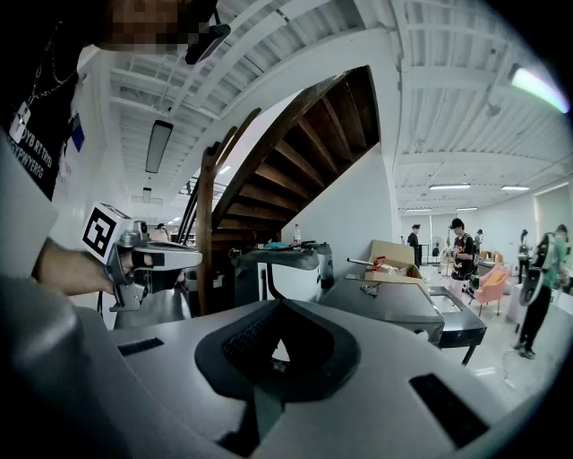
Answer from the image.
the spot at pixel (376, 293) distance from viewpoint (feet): 2.2
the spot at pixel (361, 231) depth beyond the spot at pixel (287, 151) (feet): 2.0
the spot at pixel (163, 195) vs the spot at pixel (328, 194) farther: spot at pixel (163, 195)
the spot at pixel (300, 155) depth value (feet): 4.5
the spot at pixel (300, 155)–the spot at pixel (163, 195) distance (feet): 13.4
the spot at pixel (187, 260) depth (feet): 0.6
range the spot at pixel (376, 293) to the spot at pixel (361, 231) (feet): 4.3
